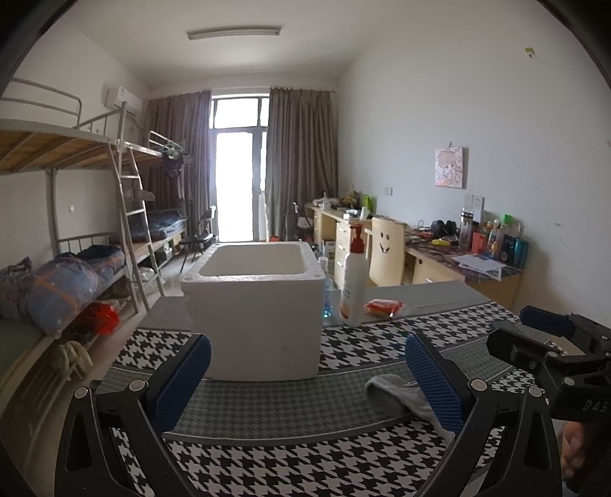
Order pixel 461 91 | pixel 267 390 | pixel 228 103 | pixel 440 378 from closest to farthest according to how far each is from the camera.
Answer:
pixel 440 378, pixel 267 390, pixel 461 91, pixel 228 103

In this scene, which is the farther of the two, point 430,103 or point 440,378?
point 430,103

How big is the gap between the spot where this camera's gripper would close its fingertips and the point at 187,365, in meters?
0.07

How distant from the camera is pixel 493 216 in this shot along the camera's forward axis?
3.507ft

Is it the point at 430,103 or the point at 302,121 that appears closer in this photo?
the point at 430,103

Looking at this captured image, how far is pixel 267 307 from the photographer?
26.6 centimetres

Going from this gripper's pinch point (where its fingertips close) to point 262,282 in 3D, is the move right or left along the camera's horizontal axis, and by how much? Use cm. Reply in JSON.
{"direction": "left", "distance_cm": 4.9}

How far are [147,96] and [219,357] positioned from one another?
4.63m

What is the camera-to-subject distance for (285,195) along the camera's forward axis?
3.68 metres

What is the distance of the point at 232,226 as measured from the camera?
12.598ft

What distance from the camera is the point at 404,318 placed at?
47.9 cm

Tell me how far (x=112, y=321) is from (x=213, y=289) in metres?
1.72

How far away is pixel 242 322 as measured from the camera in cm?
26.9

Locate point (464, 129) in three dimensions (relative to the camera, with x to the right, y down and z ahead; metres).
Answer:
(1.074, -0.938, 1.135)

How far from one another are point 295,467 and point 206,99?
4332mm

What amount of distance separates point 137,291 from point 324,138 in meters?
3.49

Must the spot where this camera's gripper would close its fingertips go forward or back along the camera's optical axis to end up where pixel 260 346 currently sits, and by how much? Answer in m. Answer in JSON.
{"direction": "forward", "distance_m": 0.154}

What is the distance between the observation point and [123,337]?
1.33 meters

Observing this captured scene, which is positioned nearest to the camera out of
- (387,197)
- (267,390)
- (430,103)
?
(267,390)

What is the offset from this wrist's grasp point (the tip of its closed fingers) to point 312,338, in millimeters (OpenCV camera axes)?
(7, 57, 161)

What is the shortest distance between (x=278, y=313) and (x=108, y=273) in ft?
5.50

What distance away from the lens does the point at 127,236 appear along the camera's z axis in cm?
135.7

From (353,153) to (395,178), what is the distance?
115.2 centimetres

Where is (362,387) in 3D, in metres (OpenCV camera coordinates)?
(0.080, 0.174, 0.302)

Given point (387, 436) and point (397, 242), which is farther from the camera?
point (397, 242)

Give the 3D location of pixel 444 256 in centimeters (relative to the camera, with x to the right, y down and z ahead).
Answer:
(64.9, -4.8, 98.3)

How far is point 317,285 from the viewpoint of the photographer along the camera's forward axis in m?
0.27
